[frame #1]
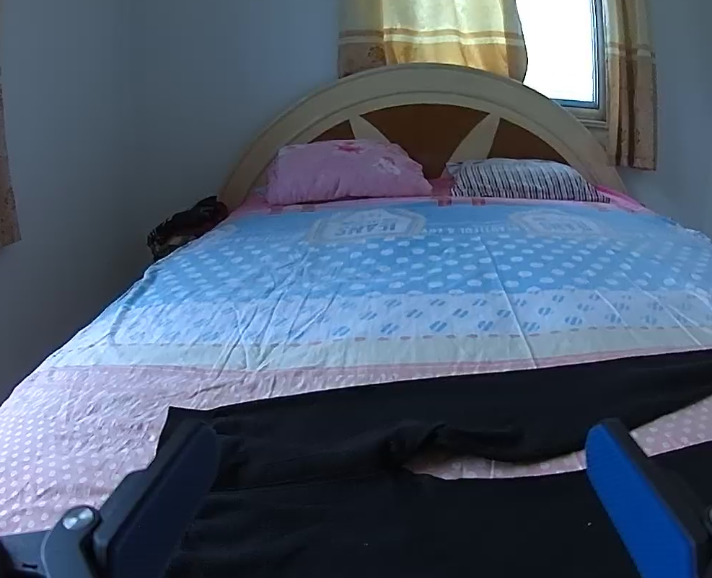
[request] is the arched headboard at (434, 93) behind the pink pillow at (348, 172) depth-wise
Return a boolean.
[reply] True
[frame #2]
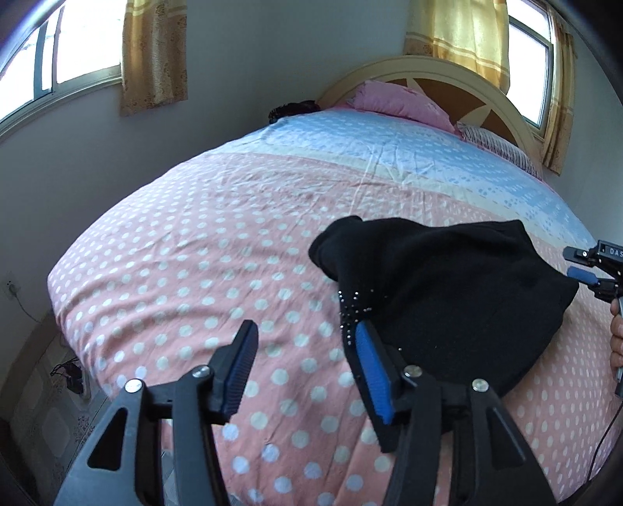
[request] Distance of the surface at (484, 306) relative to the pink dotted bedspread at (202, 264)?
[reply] 0.22 metres
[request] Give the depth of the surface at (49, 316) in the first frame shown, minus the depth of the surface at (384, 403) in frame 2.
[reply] 1.29 metres
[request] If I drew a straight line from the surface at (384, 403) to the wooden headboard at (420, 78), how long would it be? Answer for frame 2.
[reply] 1.90 metres
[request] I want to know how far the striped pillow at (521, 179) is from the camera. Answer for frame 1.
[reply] 1.61 metres
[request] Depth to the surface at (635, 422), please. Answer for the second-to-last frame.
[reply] 0.40 metres
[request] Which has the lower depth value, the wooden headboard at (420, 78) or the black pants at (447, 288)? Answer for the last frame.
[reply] The black pants
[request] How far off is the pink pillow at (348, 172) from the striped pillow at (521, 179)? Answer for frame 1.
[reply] 0.68 metres
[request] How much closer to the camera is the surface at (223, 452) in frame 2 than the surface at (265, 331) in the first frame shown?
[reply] 0.60 metres
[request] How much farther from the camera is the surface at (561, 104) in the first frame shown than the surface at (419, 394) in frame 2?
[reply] 1.80 metres
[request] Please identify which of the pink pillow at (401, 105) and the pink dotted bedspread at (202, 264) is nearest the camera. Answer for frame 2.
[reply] The pink dotted bedspread
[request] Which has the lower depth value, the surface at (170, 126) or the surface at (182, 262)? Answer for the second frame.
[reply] The surface at (182, 262)
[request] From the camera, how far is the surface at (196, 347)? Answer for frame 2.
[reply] 0.14 metres
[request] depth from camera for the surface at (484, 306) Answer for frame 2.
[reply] 0.13 metres
